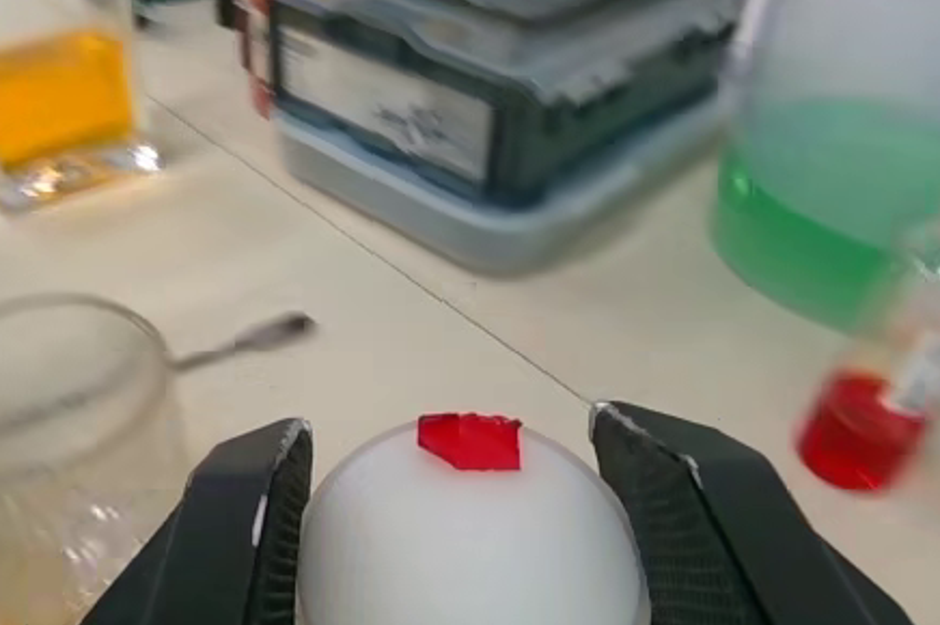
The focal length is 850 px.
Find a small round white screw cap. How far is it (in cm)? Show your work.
Location: (475, 591)
Opposite edges: (298, 618), (650, 618)
Size in the image = 650 - 298 = 352 px
True size ≈ 3.4 cm
Depth = focal length * true size / size in the image = 850 * 3.4 / 352 = 8.2 cm
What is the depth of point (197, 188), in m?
0.460
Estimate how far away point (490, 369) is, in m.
0.357
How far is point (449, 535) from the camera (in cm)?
8.2
